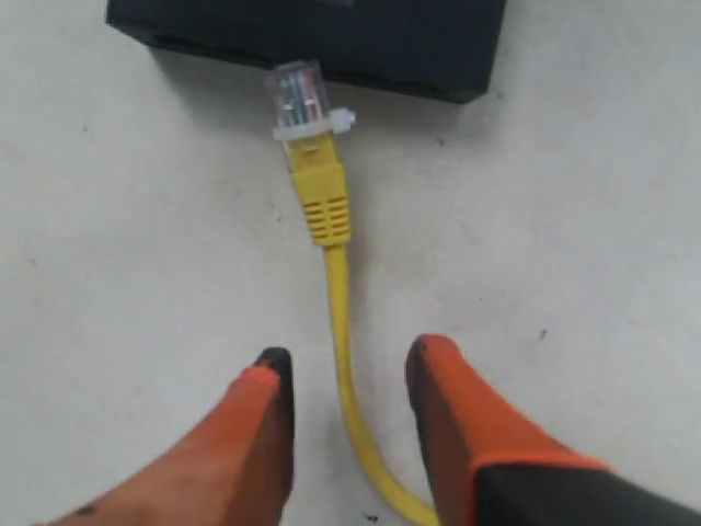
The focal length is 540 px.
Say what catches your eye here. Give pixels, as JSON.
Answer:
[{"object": "cord", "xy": [342, 330]}]

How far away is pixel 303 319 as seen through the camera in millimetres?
149

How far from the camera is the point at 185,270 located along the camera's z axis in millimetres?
148

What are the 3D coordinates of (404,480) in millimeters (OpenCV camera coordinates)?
(16, 68, 154)

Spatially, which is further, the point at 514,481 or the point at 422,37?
the point at 422,37

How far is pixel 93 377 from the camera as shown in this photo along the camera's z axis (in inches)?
6.02

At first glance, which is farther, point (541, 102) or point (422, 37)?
point (541, 102)

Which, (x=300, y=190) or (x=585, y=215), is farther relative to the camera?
(x=585, y=215)

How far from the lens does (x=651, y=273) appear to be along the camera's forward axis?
0.478ft

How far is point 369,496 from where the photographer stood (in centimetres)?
15.5

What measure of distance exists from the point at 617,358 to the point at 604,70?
0.252 ft

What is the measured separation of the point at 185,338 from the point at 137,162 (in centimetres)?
5.0

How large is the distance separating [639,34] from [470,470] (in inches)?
4.71

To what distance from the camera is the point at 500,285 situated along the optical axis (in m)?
0.147

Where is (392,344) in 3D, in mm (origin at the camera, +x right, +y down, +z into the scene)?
(12, 29, 150)

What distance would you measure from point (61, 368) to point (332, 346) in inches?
3.00

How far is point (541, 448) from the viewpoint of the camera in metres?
0.074

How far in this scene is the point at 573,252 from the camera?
0.145 m
